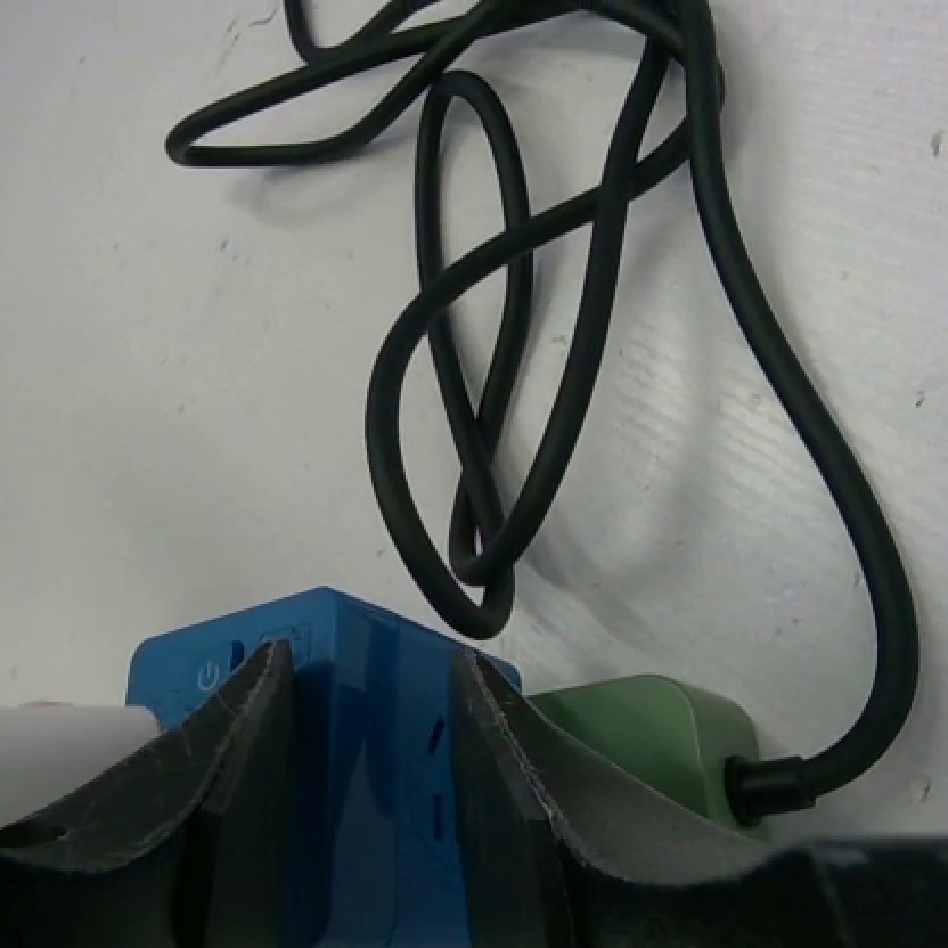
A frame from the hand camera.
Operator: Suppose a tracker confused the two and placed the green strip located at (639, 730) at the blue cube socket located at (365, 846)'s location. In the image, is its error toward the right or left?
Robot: left
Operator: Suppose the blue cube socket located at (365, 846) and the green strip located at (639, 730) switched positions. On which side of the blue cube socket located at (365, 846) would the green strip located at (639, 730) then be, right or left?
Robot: left
